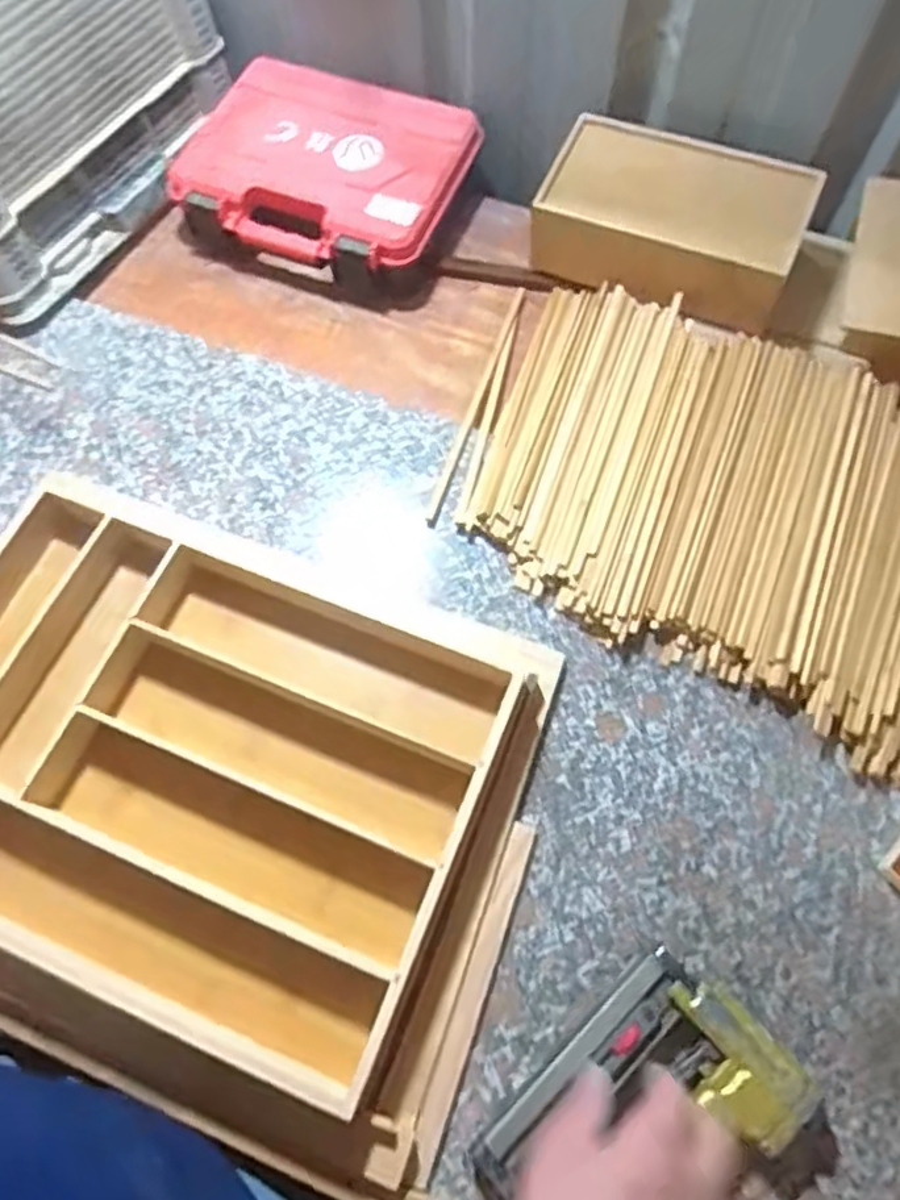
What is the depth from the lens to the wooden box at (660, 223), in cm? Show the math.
Edge pixels: (540, 186), (796, 260)
Physical size across the view ≈ 27.2 cm
Size in the image = √((796 − 540)² + (260 − 186)²) = 266 px
Focal length ≈ 760 px
Depth = focal length × physical size ÷ size in the image = 760 × 27.2 ÷ 266 = 77.7 cm
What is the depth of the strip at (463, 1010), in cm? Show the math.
Edge pixels: (525, 823), (409, 1199)
Physical size across the view ≈ 28.2 cm
Size in the image = √((525 − 409)² + (1199 − 823)²) = 393 px
Depth = focal length × physical size ÷ size in the image = 760 × 28.2 ÷ 393 = 54.5 cm
